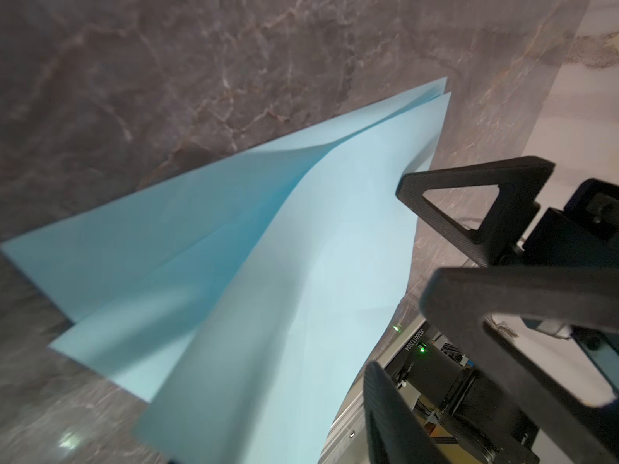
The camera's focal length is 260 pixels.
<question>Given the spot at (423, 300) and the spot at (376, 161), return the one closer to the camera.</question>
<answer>The spot at (423, 300).</answer>
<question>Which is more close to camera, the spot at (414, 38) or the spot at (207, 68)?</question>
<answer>The spot at (207, 68).</answer>
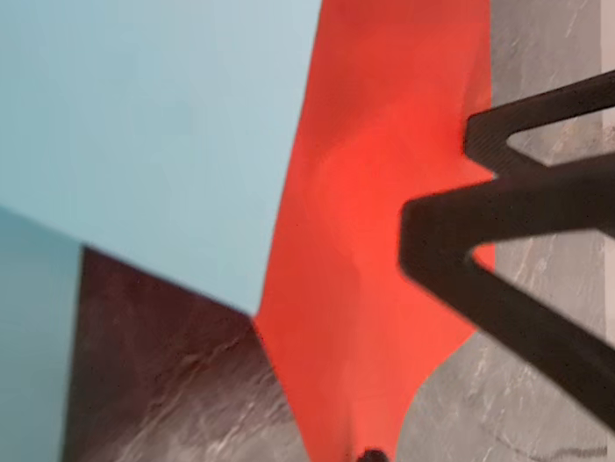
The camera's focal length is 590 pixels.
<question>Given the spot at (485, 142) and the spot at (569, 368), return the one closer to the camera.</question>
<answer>The spot at (569, 368).</answer>
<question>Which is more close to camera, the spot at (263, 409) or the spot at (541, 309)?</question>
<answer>The spot at (541, 309).</answer>
